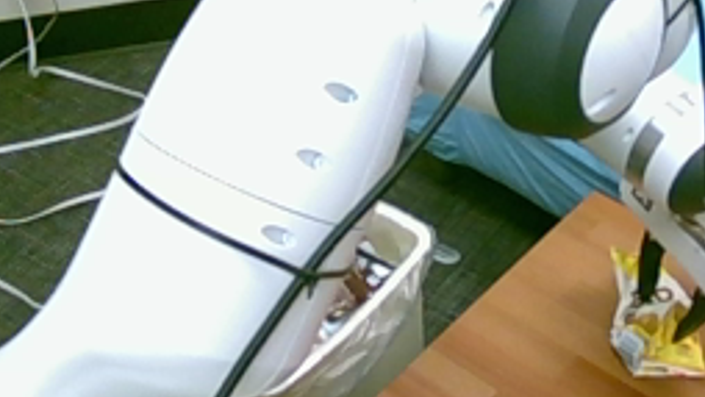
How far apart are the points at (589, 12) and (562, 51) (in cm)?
2.0
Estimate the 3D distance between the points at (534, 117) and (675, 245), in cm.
58.7
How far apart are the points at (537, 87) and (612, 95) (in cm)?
3.4
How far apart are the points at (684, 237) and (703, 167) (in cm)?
20.0
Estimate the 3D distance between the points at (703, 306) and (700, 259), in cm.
5.4
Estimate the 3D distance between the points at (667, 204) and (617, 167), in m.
0.054
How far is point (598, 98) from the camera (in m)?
0.483
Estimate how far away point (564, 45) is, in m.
0.469
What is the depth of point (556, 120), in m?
0.489
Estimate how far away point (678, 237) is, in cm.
104.9
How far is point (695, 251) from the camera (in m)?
1.032
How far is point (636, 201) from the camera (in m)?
1.096
